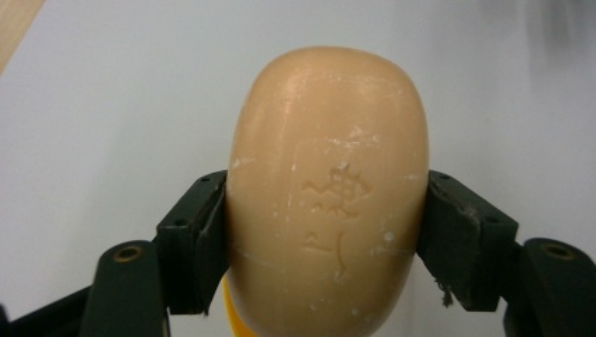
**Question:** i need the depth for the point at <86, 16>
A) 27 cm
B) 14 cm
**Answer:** A)

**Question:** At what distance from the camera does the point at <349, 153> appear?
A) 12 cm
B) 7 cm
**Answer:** B)

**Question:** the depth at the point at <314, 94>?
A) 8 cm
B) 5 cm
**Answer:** A)

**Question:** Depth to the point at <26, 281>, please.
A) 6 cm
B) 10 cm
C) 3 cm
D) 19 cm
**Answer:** D)

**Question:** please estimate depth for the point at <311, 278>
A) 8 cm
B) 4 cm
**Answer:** A)

